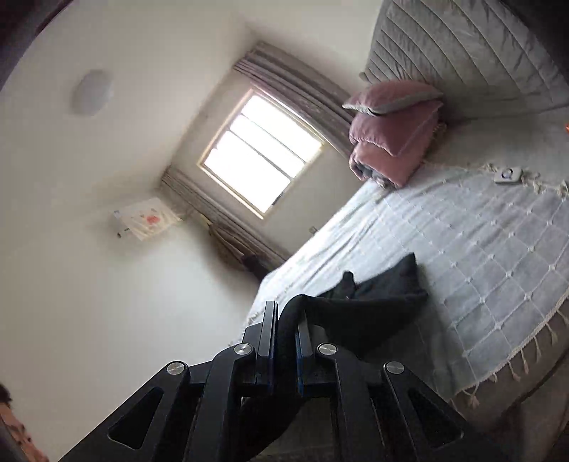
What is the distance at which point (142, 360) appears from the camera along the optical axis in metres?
1.392

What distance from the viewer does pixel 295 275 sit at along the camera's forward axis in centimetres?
159.5

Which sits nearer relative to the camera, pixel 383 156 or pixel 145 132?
pixel 383 156

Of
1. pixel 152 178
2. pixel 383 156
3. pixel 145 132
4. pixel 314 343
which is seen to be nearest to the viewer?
pixel 314 343

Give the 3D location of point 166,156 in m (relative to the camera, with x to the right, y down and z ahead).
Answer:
(-1.726, -1.333, 2.626)

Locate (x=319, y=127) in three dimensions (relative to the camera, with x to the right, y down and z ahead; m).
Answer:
(0.383, -1.434, 2.295)

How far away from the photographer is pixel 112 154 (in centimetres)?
165.5

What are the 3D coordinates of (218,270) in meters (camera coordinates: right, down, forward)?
(-0.881, 0.267, 2.779)

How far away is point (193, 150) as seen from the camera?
2791 mm

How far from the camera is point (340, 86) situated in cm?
200.7

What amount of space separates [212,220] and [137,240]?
1178mm

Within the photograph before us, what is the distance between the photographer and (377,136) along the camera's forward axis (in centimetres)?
85.6

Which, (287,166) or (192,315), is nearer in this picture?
(192,315)

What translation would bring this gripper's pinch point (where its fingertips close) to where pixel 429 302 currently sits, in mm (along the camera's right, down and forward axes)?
(312, 79, 273)

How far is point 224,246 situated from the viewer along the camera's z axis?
9.758ft

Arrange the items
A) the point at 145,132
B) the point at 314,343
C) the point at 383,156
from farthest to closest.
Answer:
the point at 145,132 > the point at 383,156 > the point at 314,343

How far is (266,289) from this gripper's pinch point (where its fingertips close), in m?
1.900

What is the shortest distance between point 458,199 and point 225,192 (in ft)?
9.675

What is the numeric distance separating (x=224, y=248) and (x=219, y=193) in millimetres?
807

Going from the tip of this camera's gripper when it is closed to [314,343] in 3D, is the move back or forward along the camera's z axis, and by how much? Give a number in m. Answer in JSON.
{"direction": "back", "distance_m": 0.046}

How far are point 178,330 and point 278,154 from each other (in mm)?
2456

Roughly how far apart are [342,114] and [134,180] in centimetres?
278.1

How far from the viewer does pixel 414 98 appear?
697mm

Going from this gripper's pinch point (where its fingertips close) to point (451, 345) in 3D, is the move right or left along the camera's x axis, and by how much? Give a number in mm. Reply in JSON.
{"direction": "right", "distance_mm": 286}

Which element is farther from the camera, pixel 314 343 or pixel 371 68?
pixel 371 68

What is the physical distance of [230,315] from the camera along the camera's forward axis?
7.786 ft

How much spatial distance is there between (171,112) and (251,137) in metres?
1.158
